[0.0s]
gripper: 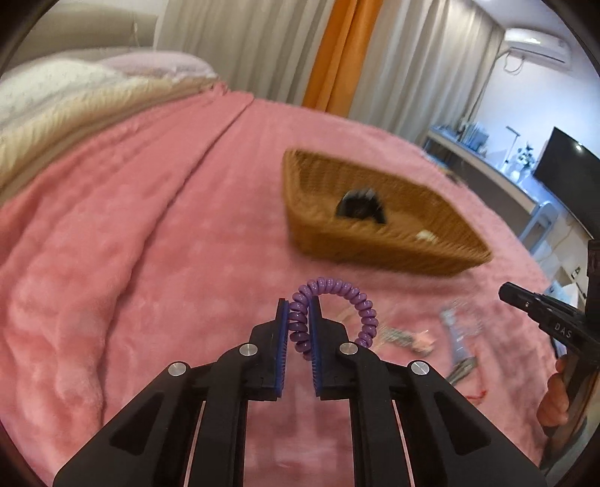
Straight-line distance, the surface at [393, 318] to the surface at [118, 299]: 23.8 centimeters.
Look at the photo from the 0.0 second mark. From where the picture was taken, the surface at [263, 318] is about 16.6 centimeters away.
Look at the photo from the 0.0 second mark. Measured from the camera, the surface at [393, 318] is 19.7 centimeters away.
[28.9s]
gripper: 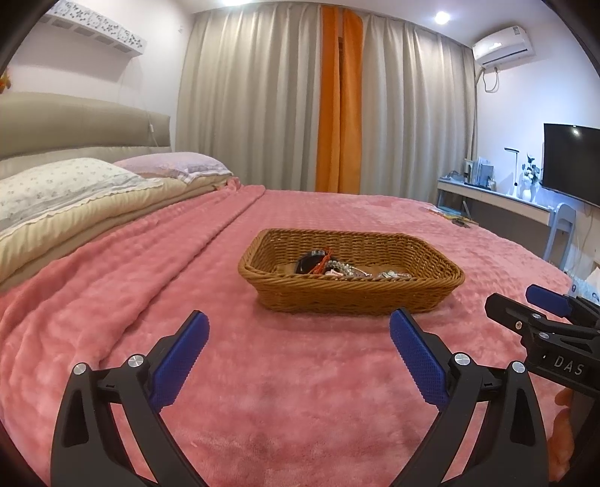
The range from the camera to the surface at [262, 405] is 14.9 centimeters.
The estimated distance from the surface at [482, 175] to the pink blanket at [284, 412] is 252.0 centimeters.
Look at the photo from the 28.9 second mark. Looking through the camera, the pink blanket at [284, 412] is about 14.4 centimeters away.
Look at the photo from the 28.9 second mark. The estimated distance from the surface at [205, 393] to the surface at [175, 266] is 24.2 centimeters.
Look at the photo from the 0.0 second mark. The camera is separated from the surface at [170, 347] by 12.6 centimeters.
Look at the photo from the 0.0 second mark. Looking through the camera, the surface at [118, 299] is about 13.5 centimeters away.
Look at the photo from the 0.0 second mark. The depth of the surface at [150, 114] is 40.2 centimeters.
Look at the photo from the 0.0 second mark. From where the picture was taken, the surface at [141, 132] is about 34.8 centimeters away.
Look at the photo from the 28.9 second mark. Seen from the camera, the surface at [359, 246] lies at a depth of 39.8 centimeters.
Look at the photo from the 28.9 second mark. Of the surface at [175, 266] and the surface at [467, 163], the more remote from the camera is the surface at [467, 163].
